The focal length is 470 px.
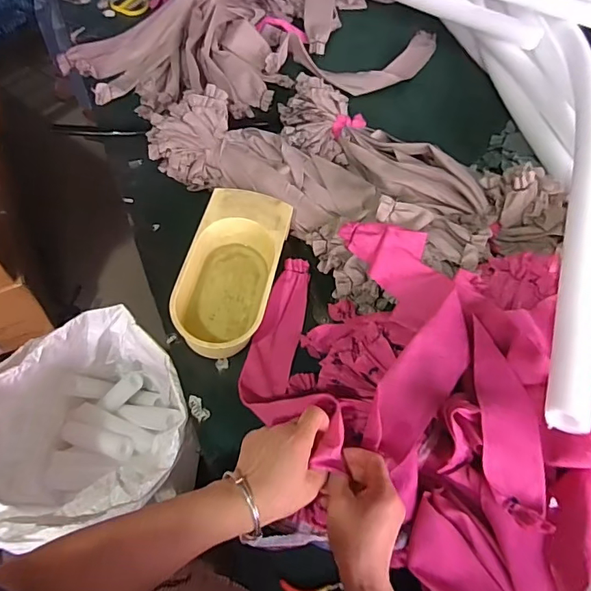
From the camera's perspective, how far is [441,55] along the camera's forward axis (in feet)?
3.778

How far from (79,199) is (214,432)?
1093 millimetres

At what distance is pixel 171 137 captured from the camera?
85.2 cm

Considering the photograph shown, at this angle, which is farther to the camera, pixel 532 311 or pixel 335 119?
pixel 335 119

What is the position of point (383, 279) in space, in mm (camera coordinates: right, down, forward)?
(135, -28, 757)

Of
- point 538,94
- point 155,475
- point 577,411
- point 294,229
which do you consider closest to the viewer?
point 577,411

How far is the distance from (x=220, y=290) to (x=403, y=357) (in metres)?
0.319

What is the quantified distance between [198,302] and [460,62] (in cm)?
86.2

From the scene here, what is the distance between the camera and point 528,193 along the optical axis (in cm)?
76.6

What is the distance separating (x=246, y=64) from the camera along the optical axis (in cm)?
100.1

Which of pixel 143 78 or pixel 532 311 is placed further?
pixel 143 78

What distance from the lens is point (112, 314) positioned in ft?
2.530

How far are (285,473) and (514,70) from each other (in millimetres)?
961

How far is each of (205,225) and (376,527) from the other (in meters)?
0.496

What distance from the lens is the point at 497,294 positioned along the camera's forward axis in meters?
0.751

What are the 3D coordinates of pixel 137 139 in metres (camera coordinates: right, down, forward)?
(-0.315, -0.312, 0.895)

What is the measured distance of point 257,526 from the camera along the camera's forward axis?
44.9 centimetres

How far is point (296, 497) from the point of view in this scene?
1.548 ft

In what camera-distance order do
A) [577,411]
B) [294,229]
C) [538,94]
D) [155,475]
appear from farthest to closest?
[538,94] → [294,229] → [155,475] → [577,411]

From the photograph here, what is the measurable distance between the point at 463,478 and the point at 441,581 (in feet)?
0.363

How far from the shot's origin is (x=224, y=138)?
0.862 metres

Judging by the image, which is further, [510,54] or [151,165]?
[510,54]

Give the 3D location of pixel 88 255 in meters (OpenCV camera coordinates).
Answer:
(-0.667, -0.132, 1.460)
